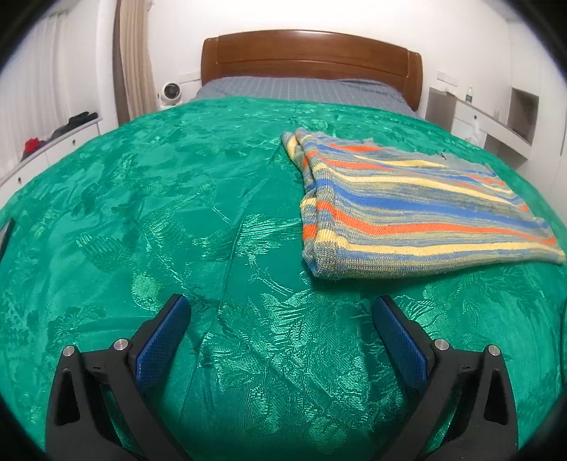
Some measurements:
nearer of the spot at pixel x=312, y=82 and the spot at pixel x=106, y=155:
The spot at pixel x=106, y=155.
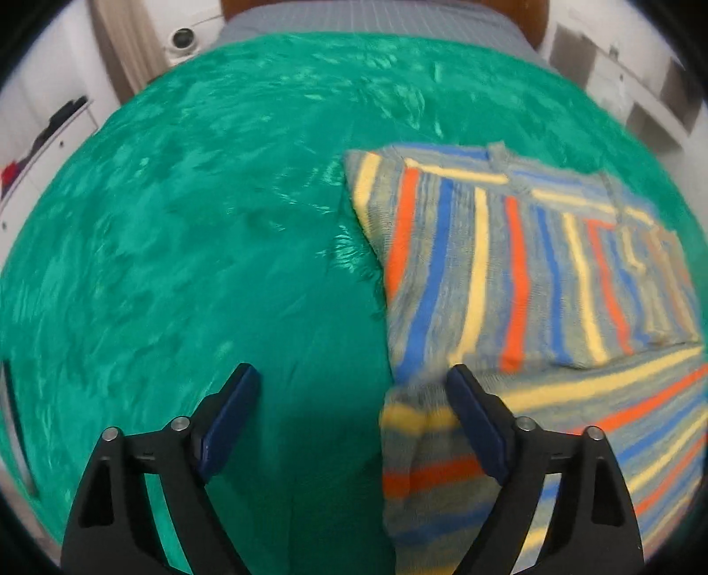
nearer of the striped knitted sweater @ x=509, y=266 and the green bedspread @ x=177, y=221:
The striped knitted sweater.
